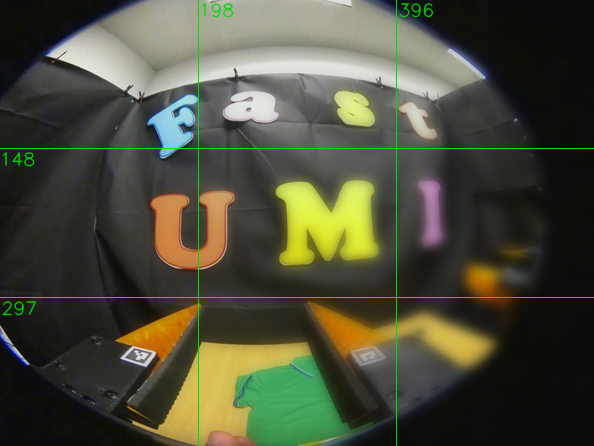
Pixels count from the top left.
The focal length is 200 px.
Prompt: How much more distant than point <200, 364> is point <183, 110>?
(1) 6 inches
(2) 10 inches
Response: 2

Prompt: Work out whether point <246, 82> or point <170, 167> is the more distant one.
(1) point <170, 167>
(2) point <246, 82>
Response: 2

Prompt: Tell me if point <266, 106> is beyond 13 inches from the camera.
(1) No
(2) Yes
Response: 2

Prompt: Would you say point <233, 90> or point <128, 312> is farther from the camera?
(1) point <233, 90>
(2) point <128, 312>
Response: 1

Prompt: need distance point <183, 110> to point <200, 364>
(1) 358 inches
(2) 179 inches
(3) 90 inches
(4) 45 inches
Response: 4

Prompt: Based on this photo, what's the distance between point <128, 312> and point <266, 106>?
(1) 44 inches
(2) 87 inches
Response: 1

